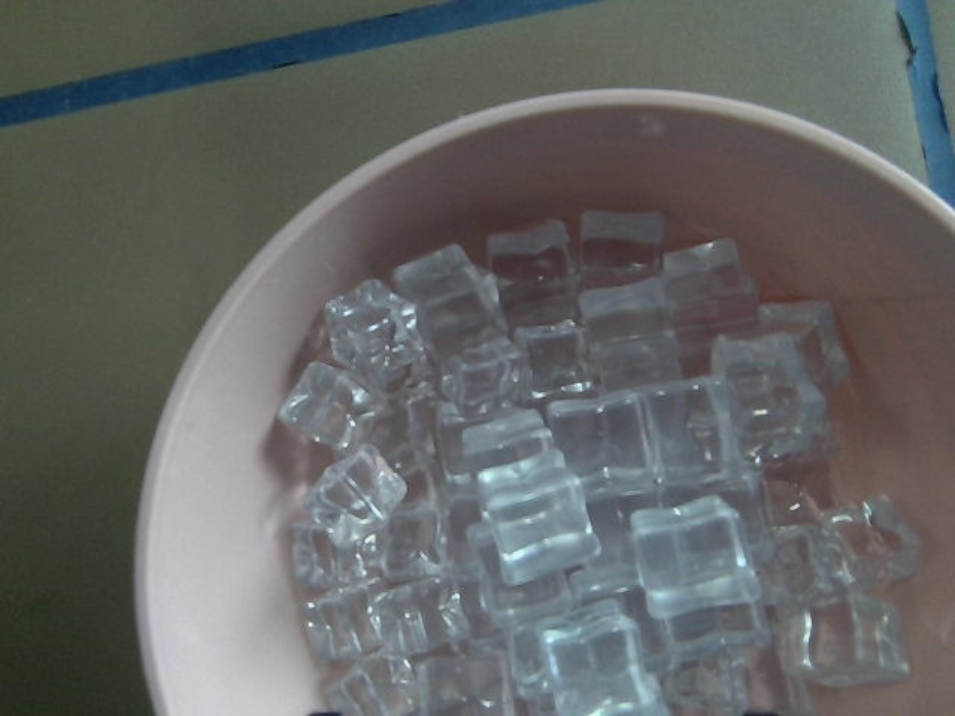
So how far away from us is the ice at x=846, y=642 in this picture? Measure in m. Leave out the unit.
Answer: 0.187
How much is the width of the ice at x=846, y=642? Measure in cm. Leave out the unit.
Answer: 2.3
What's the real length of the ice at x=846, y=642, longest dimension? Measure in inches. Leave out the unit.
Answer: 1.3
